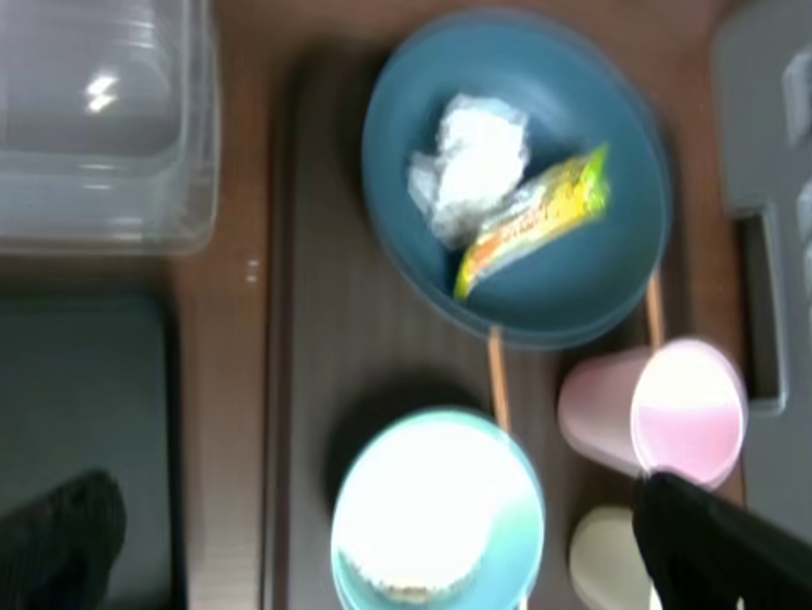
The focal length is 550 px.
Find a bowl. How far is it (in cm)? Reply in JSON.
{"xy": [501, 55], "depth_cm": 35.0}
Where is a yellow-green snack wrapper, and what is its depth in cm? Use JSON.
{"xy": [563, 199], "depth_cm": 35.7}
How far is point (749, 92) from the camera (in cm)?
41.9
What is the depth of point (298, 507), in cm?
31.4
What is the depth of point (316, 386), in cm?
32.5
